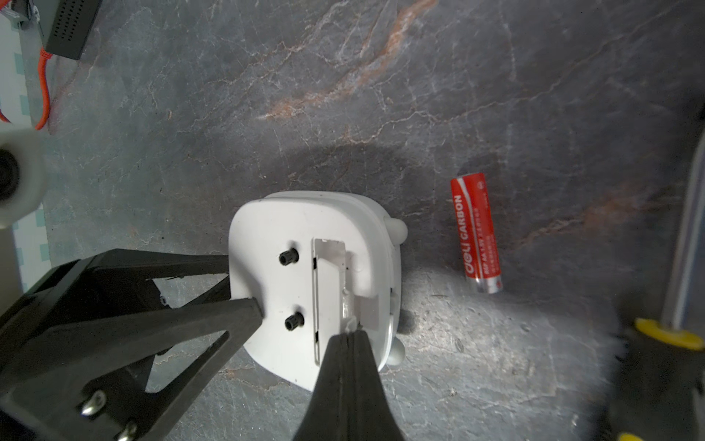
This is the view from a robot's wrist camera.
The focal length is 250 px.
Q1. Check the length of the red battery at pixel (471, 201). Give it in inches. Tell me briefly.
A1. Lengthwise, the red battery at pixel (471, 201) comes in at around 1.8in.

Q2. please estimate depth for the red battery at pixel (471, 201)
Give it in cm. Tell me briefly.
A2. The camera sees the red battery at pixel (471, 201) at a depth of 10.3cm.

